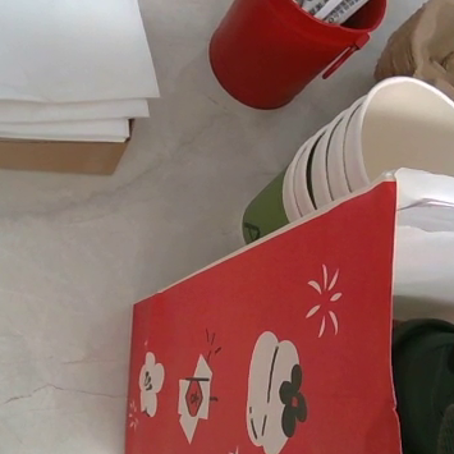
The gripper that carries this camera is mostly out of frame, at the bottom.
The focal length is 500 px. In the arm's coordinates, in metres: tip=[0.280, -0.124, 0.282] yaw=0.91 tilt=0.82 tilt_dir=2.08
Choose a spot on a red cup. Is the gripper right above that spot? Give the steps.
Red cup: pixel (270, 47)
Spot straight below the gripper: (59, 405)
Error right in the picture: about 0.123 m
Error up in the picture: about 0.249 m
Picture right, in the arm's axes = (cos(yaw), sin(yaw)) = (cos(0.91), sin(0.91)) = (0.614, 0.790)
Picture up, in the arm's axes = (-sin(yaw), cos(yaw)) = (-0.790, 0.614)
Move = error right * picture right + error up * picture up = 0.123 * (0.614, 0.790) + 0.249 * (-0.790, 0.614) = (-0.121, 0.250) m
Target = tip + move = (0.280, -0.124) + (-0.121, 0.250) = (0.159, 0.126) m
Length of the move = sqrt((-0.121)^2 + 0.250^2) = 0.278 m
Lined up (within 0.02 m)? 0.278 >= 0.02, so no
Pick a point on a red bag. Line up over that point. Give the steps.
Red bag: pixel (264, 425)
Spot straight below the gripper: (59, 405)
Error right in the picture: about 0.046 m
Error up in the picture: about -0.004 m
Picture right, in the arm's axes = (cos(yaw), sin(yaw)) = (cos(0.91), sin(0.91)) = (0.614, 0.790)
Picture up, in the arm's axes = (-sin(yaw), cos(yaw)) = (-0.790, 0.614)
Move = error right * picture right + error up * picture up = 0.046 * (0.614, 0.790) + (-0.004) * (-0.790, 0.614) = (0.031, 0.034) m
Target = tip + move = (0.280, -0.124) + (0.031, 0.034) = (0.311, -0.090) m
Length of the move = sqrt(0.031^2 + 0.034^2) = 0.046 m
Already lined up (within 0.02 m)? 0.046 >= 0.02, so no
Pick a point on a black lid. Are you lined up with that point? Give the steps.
Black lid: pixel (443, 370)
Spot straight below the gripper: (59, 405)
Error right in the picture: about 0.194 m
Error up in the picture: about 0.016 m
Picture right, in the arm's axes = (cos(yaw), sin(yaw)) = (cos(0.91), sin(0.91)) = (0.614, 0.790)
Picture up, in the arm's axes = (-sin(yaw), cos(yaw)) = (-0.790, 0.614)
Move = error right * picture right + error up * picture up = 0.194 * (0.614, 0.790) + 0.016 * (-0.790, 0.614) = (0.106, 0.163) m
Target = tip + move = (0.280, -0.124) + (0.106, 0.163) = (0.386, 0.039) m
Length of the move = sqrt(0.106^2 + 0.163^2) = 0.194 m
Lined up (within 0.02 m)? 0.194 >= 0.02, so no
